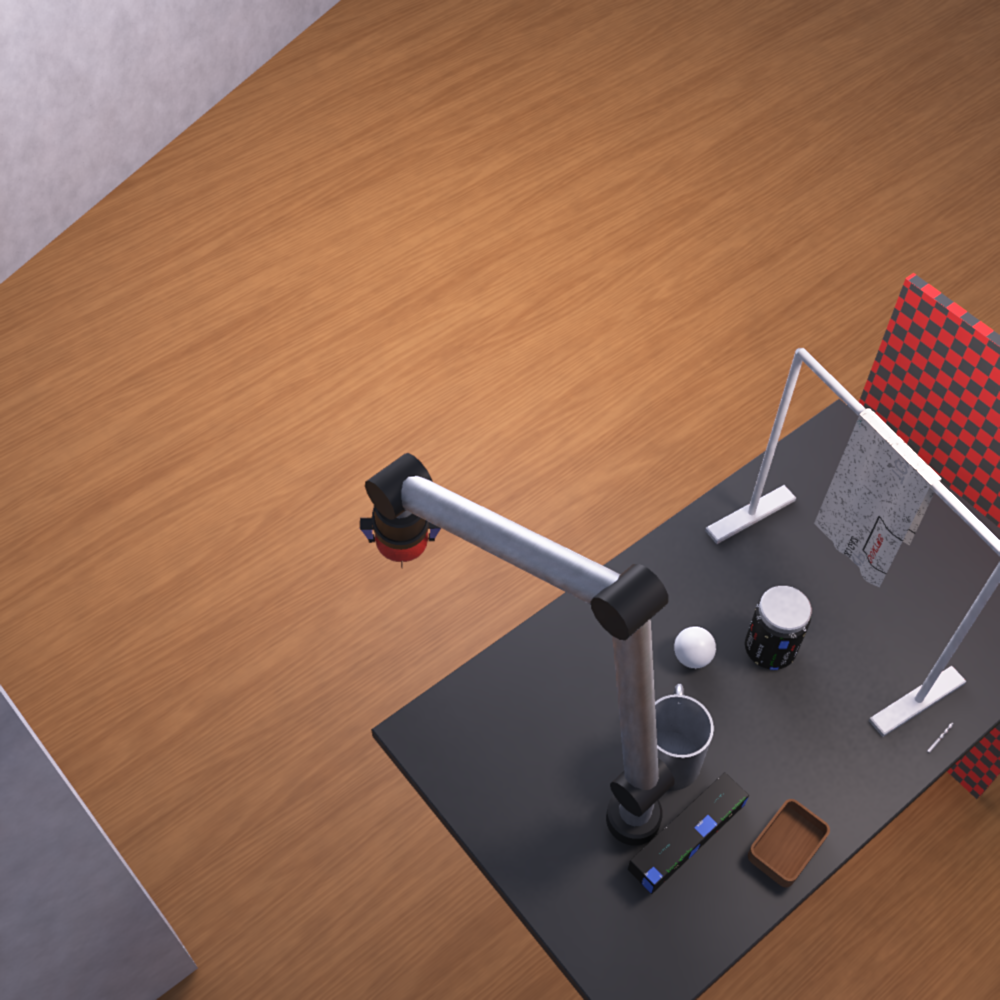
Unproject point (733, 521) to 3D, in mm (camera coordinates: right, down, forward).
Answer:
(372, 34, 1981)

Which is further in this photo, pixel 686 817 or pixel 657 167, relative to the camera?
pixel 657 167

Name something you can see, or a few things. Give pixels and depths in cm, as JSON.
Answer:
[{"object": "tray", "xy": [788, 842], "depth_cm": 168.8}, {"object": "jar", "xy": [778, 627], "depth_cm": 174.6}]

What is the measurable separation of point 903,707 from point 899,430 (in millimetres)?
606

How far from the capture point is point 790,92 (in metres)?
3.999

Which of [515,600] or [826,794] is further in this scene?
[515,600]

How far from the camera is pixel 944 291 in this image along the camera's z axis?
349.1cm

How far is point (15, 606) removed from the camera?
9.458 ft

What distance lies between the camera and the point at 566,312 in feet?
11.264

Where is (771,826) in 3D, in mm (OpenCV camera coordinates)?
(372, 447, 1701)

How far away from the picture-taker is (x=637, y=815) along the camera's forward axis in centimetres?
159.3

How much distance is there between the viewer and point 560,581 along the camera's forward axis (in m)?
1.352

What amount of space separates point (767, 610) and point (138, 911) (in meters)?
1.158

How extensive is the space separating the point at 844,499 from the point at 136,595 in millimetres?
1789

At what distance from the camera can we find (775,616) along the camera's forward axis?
1.754 meters

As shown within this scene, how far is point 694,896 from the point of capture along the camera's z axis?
64.89 inches

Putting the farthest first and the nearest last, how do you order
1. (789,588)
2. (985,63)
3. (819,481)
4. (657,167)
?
(985,63)
(657,167)
(819,481)
(789,588)

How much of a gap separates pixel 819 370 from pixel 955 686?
531 millimetres
